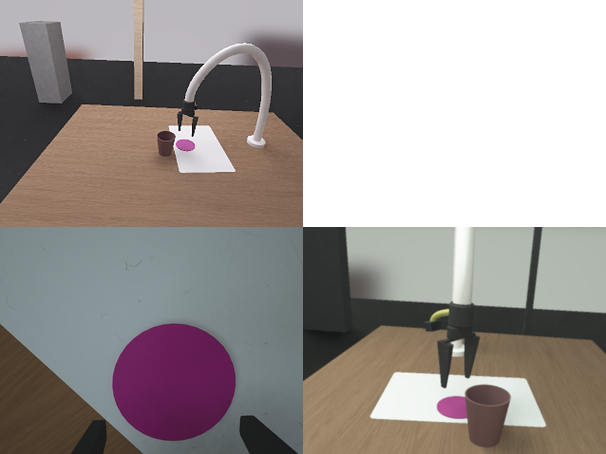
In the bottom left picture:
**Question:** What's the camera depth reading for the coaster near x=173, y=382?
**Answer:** 18.4 cm

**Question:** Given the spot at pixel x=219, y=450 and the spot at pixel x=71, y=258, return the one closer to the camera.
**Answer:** the spot at pixel x=71, y=258

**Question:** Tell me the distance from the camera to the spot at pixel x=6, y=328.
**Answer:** 18.0 cm

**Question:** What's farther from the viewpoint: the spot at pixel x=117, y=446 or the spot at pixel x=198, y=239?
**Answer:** the spot at pixel x=117, y=446

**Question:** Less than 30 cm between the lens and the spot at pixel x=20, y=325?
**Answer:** yes

